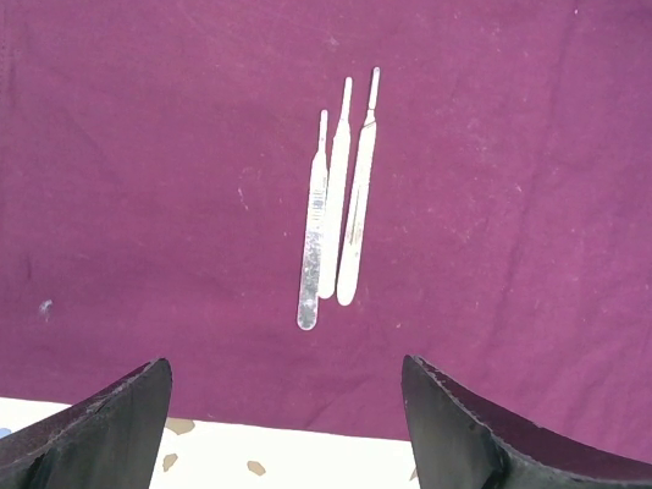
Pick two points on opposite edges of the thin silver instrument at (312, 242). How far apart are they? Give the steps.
Physical span: about 12.5 cm
Endpoints: (306, 329), (322, 111)
Span in pixels = sqrt((322 - 306)^2 + (329 - 111)^2) = 219 px
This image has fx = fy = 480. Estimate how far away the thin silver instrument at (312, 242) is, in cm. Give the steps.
Distance from the camera = focal length * physical span / span in pixels = 480 * 12.5 / 219 = 27.4 cm
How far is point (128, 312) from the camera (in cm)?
26.2
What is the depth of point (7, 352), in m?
0.253
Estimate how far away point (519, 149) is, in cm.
29.0
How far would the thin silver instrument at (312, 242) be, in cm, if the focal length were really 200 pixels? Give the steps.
Distance from the camera = focal length * physical span / span in pixels = 200 * 12.5 / 219 = 11.4 cm
